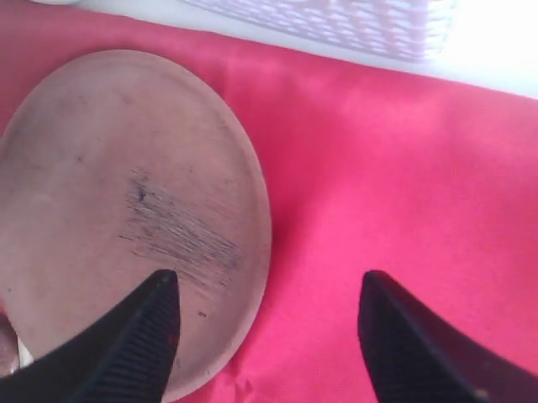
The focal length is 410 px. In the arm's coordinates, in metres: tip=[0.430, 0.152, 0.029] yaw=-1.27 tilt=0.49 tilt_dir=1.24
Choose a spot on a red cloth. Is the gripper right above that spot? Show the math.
Red cloth: pixel (400, 174)
Going straight down, the gripper lands at: (308, 268)
Gap right in the image ≈ 0.031 m
Gap up in the image ≈ 0.036 m
Image right, in the arm's axes = (cos(yaw), sin(yaw)) = (cos(-1.27), sin(-1.27)) = (0.296, -0.955)
Image up, in the arm's axes = (-sin(yaw), cos(yaw)) = (0.955, 0.296)
Move = gap right × image right + gap up × image up = 0.031 × (0.296, -0.955) + 0.036 × (0.955, 0.296) = (0.044, -0.019) m
New position = tip + move = (0.430, 0.152) + (0.044, -0.019) = (0.474, 0.133) m
Length of the move = √(0.044² + (-0.019)²) = 0.048 m
Lined up (within 0.02 m)? 0.048 ≥ 0.02, so no
